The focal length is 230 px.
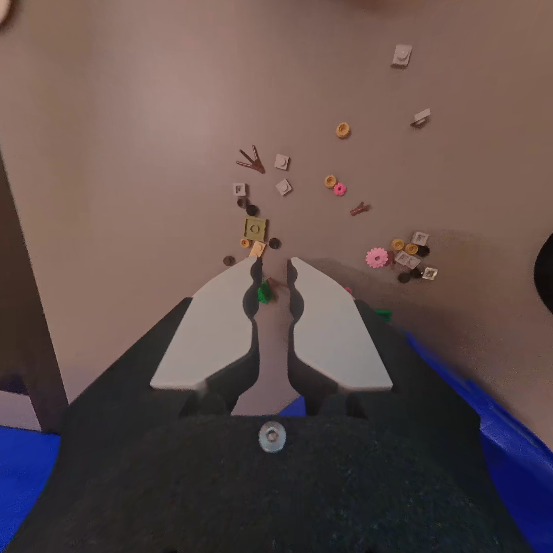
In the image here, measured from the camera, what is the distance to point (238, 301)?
0.092m

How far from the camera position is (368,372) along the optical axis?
6.7 cm

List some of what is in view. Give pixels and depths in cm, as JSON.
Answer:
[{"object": "small tan plate", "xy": [258, 248], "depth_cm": 17.3}, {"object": "olive square plate", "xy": [255, 229], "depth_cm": 16.7}, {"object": "pink flower", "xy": [376, 257], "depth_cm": 16.6}, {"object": "grey table", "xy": [134, 149], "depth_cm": 16.0}]

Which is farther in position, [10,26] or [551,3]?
[10,26]

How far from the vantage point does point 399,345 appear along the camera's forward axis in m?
0.075

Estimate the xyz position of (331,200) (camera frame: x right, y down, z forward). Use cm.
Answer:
(3.7, -5.2, 15.8)

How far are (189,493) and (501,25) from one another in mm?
225

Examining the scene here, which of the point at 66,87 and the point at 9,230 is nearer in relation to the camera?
the point at 66,87

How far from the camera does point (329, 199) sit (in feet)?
0.517

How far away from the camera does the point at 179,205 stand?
0.171 metres

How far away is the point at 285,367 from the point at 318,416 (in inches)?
6.57

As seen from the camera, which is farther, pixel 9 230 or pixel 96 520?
pixel 9 230

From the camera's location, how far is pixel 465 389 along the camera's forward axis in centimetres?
14.4

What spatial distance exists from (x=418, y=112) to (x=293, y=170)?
0.255ft

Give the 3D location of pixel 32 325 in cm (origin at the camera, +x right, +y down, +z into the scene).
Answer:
(-24.1, 4.8, 22.9)

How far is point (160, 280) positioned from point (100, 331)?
0.090 meters

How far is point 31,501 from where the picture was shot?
0.720 ft

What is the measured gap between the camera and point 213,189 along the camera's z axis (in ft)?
0.538
